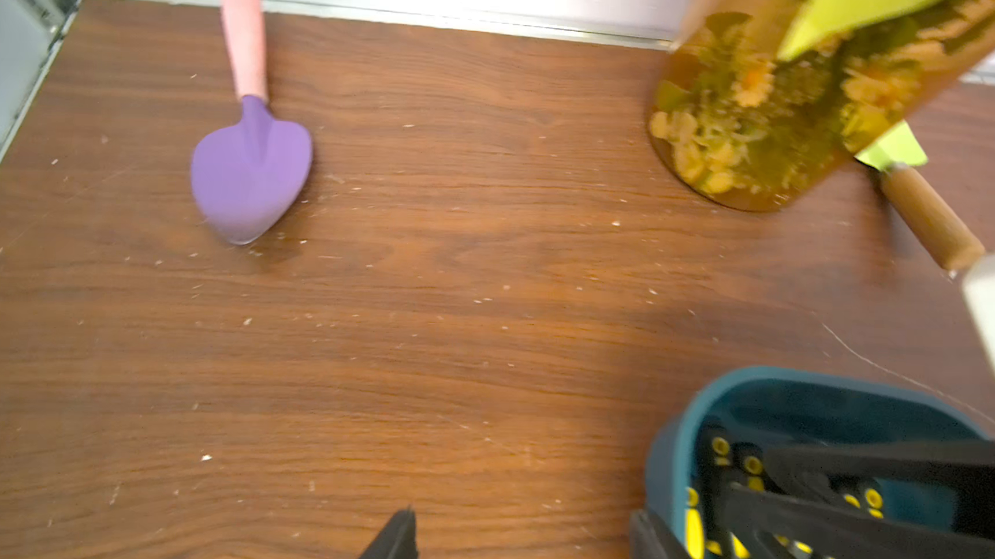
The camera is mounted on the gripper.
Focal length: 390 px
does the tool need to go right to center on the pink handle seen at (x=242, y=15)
no

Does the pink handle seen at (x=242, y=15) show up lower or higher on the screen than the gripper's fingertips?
higher

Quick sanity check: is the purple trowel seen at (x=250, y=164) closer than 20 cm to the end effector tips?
no

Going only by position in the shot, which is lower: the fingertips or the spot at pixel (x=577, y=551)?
the spot at pixel (x=577, y=551)

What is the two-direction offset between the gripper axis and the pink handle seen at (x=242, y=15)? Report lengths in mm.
left: 198 mm, up: 131 mm

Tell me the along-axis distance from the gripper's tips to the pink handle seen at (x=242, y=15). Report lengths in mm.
about 274 mm

